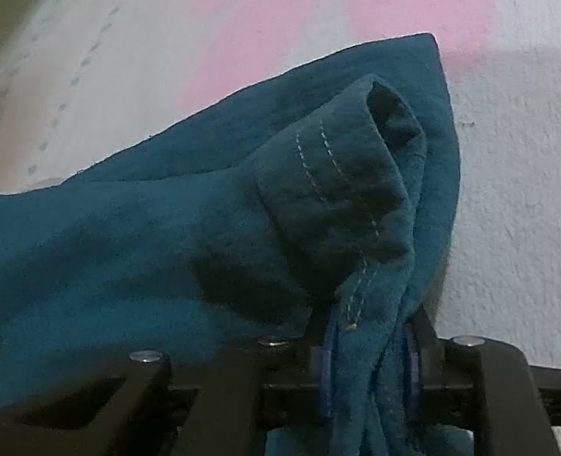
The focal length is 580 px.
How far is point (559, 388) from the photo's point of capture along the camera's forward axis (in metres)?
0.08

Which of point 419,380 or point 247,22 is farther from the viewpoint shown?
point 247,22

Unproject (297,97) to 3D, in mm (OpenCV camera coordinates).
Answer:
(5, -40, 174)

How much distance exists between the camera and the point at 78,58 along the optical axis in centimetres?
42.5

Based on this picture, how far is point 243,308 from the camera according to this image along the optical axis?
16.0 centimetres

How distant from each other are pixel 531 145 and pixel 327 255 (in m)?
0.08

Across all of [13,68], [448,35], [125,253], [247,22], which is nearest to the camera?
[125,253]

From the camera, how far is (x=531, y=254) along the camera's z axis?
0.15m

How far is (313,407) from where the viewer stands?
0.316 ft

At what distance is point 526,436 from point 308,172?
0.09 meters

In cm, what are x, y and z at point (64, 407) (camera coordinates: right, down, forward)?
(-3.4, 2.8, 8.2)

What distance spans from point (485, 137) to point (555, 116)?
0.080 feet

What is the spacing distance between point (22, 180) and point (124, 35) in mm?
126

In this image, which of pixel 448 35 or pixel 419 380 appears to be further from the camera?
pixel 448 35

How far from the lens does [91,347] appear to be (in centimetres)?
17.7

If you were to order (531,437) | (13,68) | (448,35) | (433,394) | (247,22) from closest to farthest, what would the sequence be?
(531,437), (433,394), (448,35), (247,22), (13,68)

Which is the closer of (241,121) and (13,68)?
(241,121)

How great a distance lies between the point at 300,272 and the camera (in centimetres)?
14.6

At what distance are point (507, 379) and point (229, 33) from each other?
263 millimetres

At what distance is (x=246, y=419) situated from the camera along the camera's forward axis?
74 mm

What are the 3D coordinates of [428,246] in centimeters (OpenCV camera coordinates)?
(3.8, 0.5, 14.6)

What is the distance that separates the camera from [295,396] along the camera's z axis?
0.10 m

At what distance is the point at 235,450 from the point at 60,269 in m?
0.14
